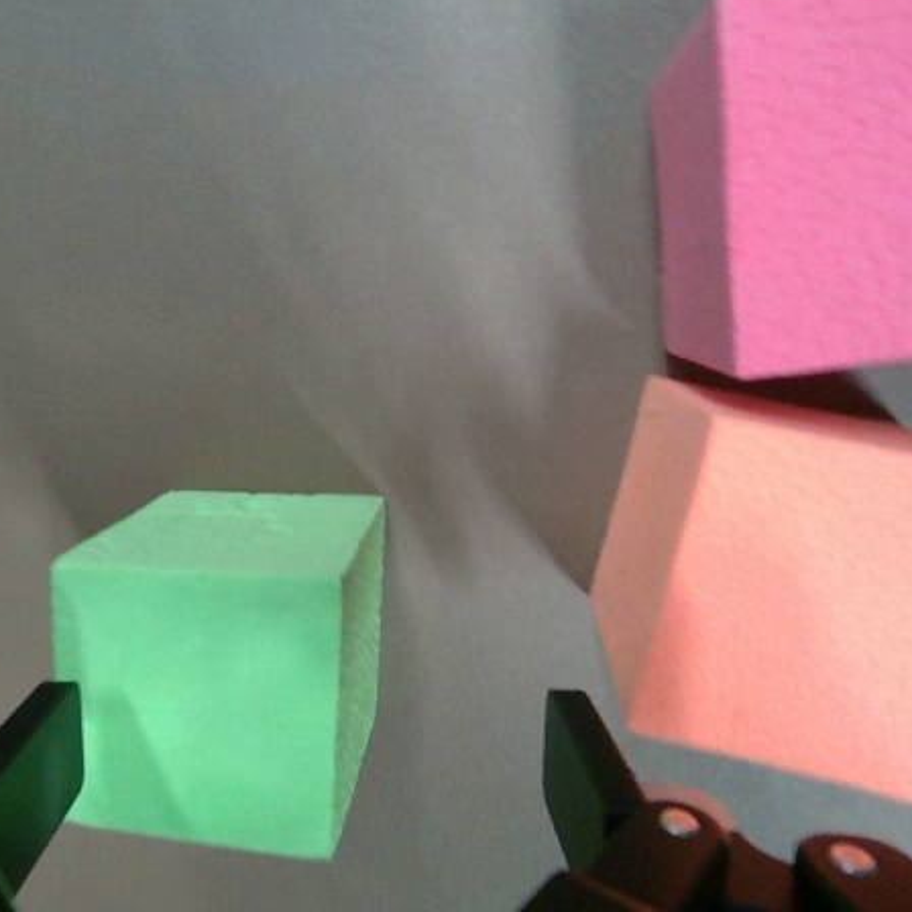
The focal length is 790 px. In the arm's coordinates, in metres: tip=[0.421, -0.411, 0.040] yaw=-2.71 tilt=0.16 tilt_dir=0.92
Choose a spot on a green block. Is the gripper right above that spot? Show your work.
Green block: at (226, 670)
Spot straight below the gripper: (315, 730)
Gap right in the image: about -0.014 m
Gap up in the image: about 0.020 m
Image right, in the arm's axes = (cos(yaw), sin(yaw)) = (cos(-2.71), sin(-2.71)) = (-0.908, -0.418)
Image up, in the arm's axes = (-sin(yaw), cos(yaw)) = (0.418, -0.908)
Move = gap right * image right + gap up * image up = -0.014 * (-0.908, -0.418) + 0.020 * (0.418, -0.908) = (0.021, -0.012) m
Goal = tip + move = (0.421, -0.411) + (0.021, -0.012) = (0.442, -0.423) m
Distance to move = sqrt(0.021^2 + (-0.012)^2) = 0.024 m
Lined up (within 0.02 m)? 0.024 >= 0.02, so no
